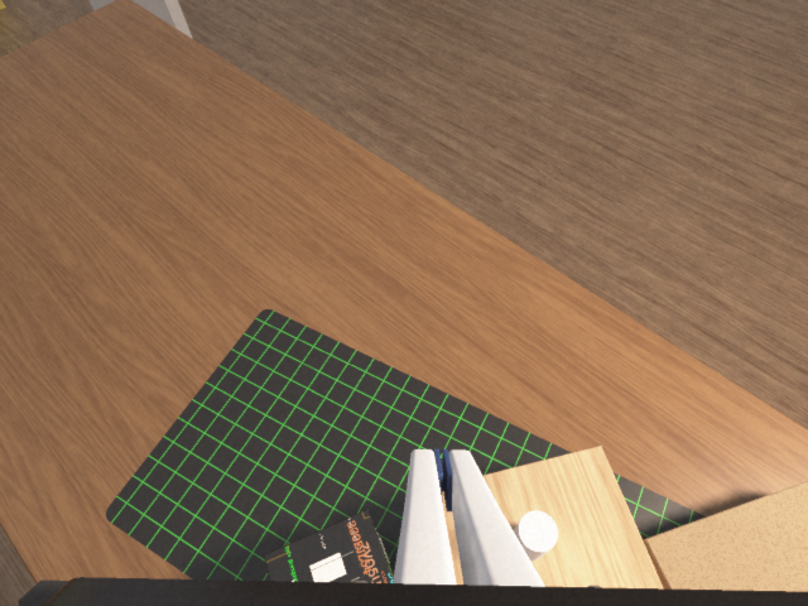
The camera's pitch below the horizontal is 58°.
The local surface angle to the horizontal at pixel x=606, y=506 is 0°.
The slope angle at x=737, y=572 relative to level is 0°.
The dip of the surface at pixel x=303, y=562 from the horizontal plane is 0°.
